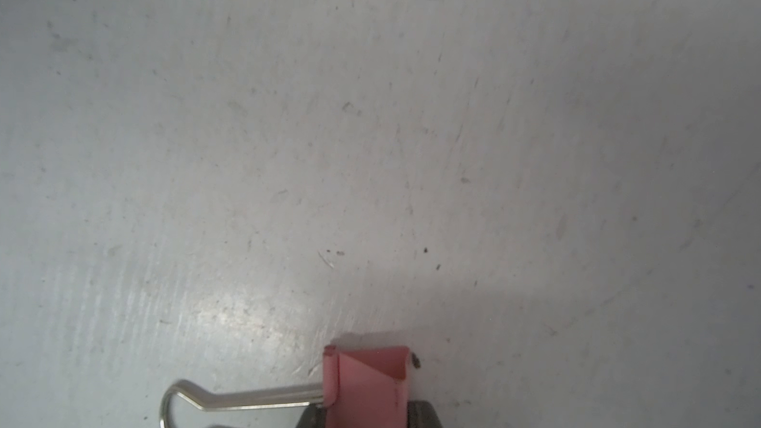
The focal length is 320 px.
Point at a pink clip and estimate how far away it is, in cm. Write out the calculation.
Position in the image: (367, 389)
Opposite edges: (325, 425), (406, 427)
Span in pixels = √((406 - 325)² + (427 - 425)²) = 81 px
Real span ≈ 2.0 cm
Depth = focal length · real span / span in pixels = 320 · 2.0 / 81 = 7.9 cm
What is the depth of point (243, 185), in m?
0.095
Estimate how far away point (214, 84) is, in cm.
9.3
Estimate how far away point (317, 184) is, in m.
0.093
